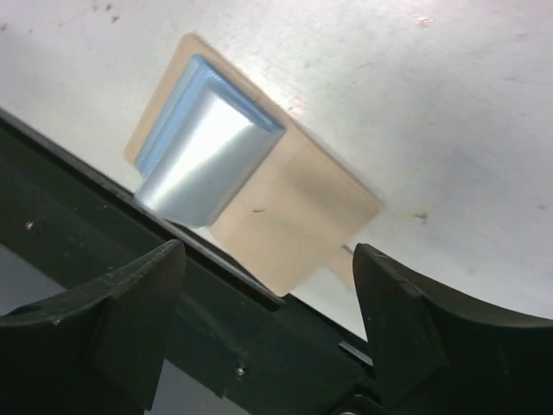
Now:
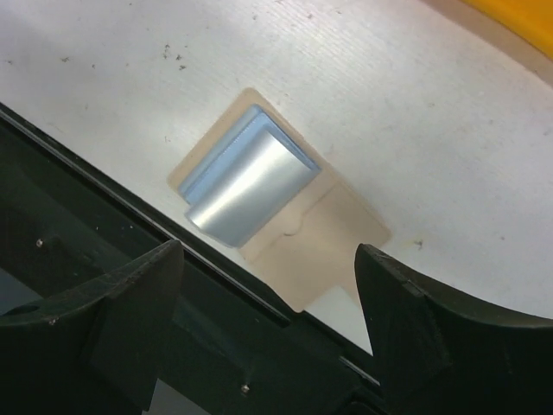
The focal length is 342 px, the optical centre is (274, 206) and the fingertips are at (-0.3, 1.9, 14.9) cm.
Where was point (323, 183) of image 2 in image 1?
[290, 147]
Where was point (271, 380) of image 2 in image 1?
[266, 365]
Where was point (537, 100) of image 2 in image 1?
out of view
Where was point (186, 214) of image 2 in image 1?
[138, 194]
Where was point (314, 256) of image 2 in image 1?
[292, 234]
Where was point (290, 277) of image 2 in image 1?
[269, 259]
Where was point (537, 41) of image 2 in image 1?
out of view
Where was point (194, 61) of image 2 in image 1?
[126, 9]
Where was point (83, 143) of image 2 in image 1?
[40, 119]
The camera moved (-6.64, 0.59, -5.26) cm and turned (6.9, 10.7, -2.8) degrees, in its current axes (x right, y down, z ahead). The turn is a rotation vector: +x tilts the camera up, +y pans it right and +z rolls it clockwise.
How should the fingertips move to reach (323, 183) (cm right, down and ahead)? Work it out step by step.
Match in image 1: (290, 147)
Lens distortion: small
Without the rotation = (290, 147) rotated by (-6.9, -10.7, 2.8) degrees = (228, 188)
Shift in x = 228 - 323 = -95 px
Pixels from centre = 228 - 274 = -46 px
Depth = (focal length * move right - pixels from centre * move ahead) / shift = (342 * (-6.64) - (-46) * (-5.26)) / (-95) = (-2270.88 - 241.96) / (-95) = -2512.84 / (-95) = 26.5 cm
Right of the camera = (x - centre x) * depth / focal length = (323 - 274) * 26.5 / 342 = 3.8 cm
Down from the camera = (y - centre y) * depth / focal length = (183 - 206) * 26.5 / 342 = -1.8 cm
From the fingertips = (right, down, depth) - fingertips = (3.8, -1.8, 26.5) - (-0.3, 1.9, 14.9) = (4.1, -3.7, 11.6) cm
Would closing now pinch that exact spot? no
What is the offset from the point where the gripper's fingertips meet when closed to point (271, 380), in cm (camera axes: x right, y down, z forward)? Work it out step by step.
Match in image 1: (266, 365)
Lens distortion: small
Without the rotation = (266, 365) rotated by (-6.9, -10.7, 2.8) degrees = (189, 421)
Shift in x = 189 - 271 = -82 px
Pixels from centre = 189 - 274 = -85 px
Depth = (focal length * move right - pixels from centre * move ahead) / shift = (342 * (-6.64) - (-85) * (-5.26)) / (-82) = (-2270.88 - 447.1) / (-82) = -2717.98 / (-82) = 33.1 cm
Right of the camera: about -0.3 cm
Down from the camera: about 17.0 cm
From the fingertips = (right, down, depth) - fingertips = (-0.3, 17.0, 33.1) - (-0.3, 1.9, 14.9) = (0.0, 15.1, 18.2) cm
Would closing now pinch that exact spot? no
